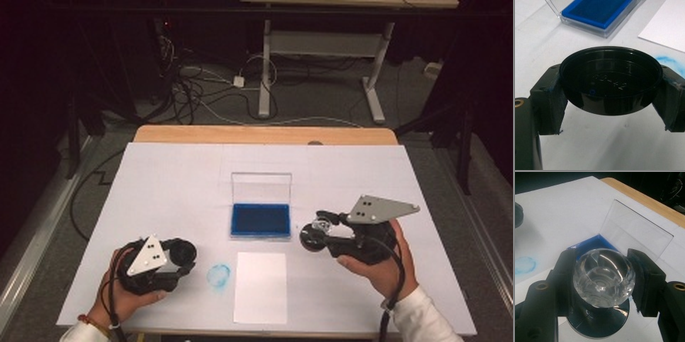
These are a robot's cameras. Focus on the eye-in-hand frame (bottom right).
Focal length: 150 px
The depth of the spot at (x=662, y=302) is 8 cm.
Checking the spot at (x=530, y=303) against the spot at (x=600, y=213), the farther from the camera turns out to be the spot at (x=600, y=213).
The additional distance from the camera to the spot at (x=664, y=179), beyond the spot at (x=557, y=250), is 118 cm.
